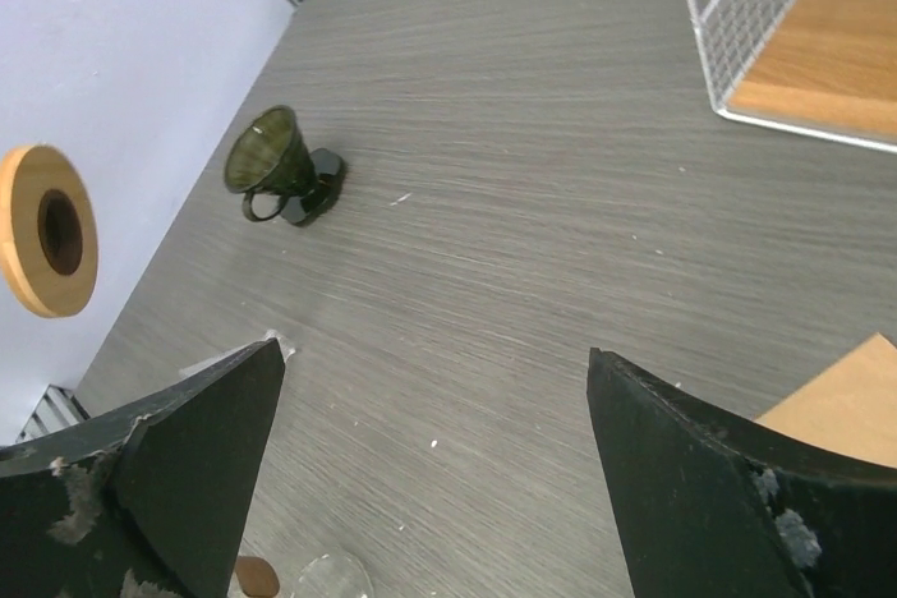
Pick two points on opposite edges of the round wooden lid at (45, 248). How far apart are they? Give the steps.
True size ≈ 11.0 cm
Opposite edges: (29, 146), (57, 315)
Size in the image = √((57 − 29)² + (315 − 146)²) = 171 px
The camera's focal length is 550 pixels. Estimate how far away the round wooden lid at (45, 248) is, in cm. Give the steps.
Distance = focal length × true size / size in the image = 550 × 11.0 / 171 = 35.4 cm
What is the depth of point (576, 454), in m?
0.343
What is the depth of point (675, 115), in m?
0.401
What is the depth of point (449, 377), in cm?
41.9
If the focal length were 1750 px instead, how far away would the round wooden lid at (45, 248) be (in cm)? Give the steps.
Distance = focal length × true size / size in the image = 1750 × 11.0 / 171 = 112.6 cm
